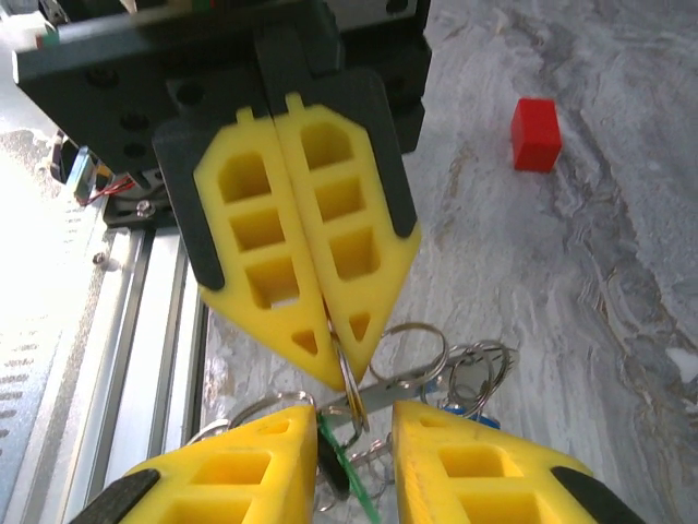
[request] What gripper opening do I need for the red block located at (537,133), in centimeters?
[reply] 4.1 centimeters
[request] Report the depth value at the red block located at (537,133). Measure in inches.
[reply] 13.2 inches
